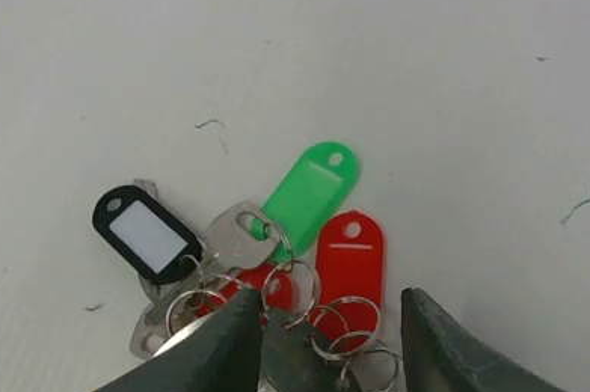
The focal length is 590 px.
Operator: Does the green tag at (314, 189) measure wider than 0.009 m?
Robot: Yes.
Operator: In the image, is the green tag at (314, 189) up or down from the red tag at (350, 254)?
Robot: Up.
